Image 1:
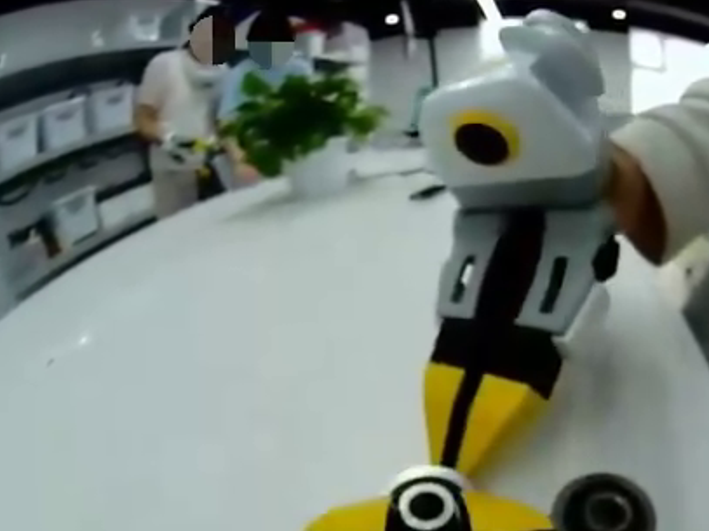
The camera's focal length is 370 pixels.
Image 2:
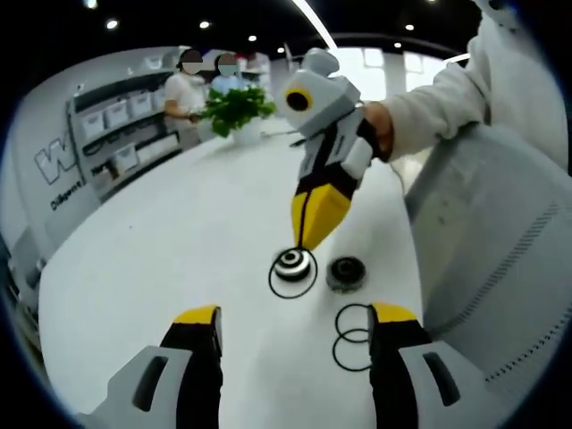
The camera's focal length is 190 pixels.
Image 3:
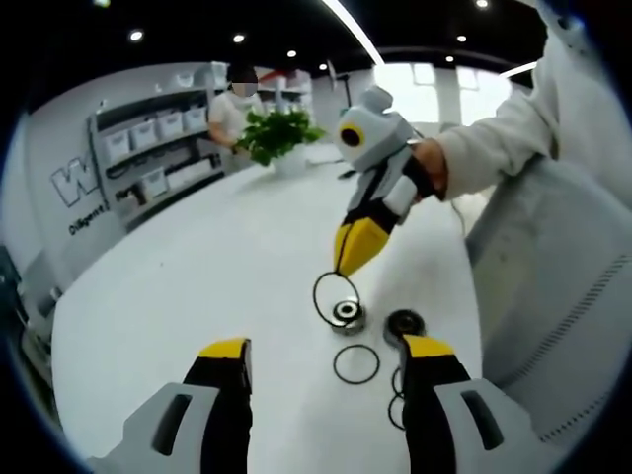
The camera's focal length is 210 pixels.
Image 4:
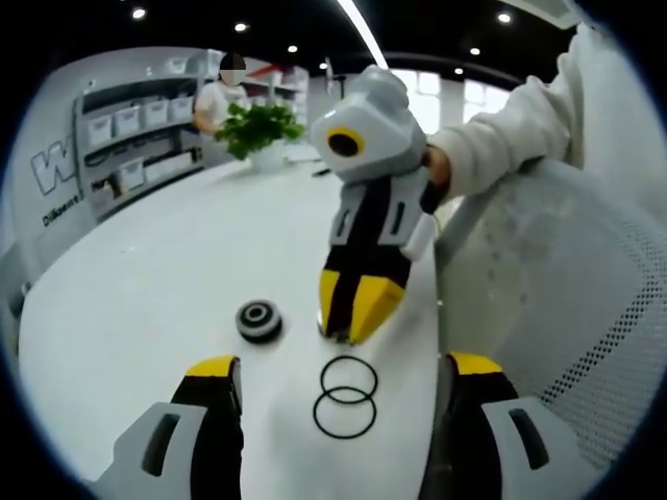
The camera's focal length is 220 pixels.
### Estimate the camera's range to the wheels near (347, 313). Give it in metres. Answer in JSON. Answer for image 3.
{"result_m": 0.206}

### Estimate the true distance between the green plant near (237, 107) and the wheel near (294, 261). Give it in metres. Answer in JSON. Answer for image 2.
{"result_m": 0.740}

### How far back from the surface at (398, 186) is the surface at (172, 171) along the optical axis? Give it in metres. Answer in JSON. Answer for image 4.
{"result_m": 1.665}

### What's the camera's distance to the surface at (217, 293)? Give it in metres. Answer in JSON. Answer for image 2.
{"result_m": 0.199}

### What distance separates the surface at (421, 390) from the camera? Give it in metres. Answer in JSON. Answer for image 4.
{"result_m": 0.139}

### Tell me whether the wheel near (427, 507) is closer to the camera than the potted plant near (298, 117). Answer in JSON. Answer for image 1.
{"result": true}

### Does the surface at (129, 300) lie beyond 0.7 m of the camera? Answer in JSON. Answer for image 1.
{"result": false}

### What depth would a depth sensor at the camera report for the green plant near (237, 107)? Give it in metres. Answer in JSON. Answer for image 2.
{"result_m": 0.678}

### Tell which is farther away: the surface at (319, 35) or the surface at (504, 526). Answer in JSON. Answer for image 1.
{"result": "surface at (319, 35)"}

